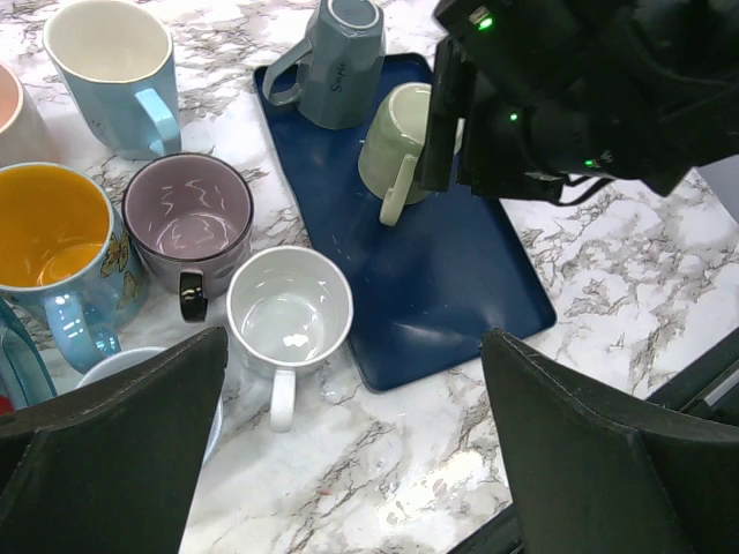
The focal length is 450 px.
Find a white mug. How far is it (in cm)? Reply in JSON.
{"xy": [289, 299], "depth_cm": 40.3}
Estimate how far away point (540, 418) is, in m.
0.10
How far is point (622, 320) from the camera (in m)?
0.49
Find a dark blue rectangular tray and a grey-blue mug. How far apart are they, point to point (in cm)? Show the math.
Dark blue rectangular tray: pixel (447, 276), depth: about 45.4 cm
Grey-blue mug: pixel (340, 57), depth: about 39.9 cm
Difference across the image: about 22.0 cm
Depth difference = 45.4 - 39.9 = 5.5 cm
Straight-line distance = sqrt(difference across the image^2 + depth difference^2) = sqrt(22.0^2 + 5.5^2) = 22.7 cm
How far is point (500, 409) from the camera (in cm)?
13.0
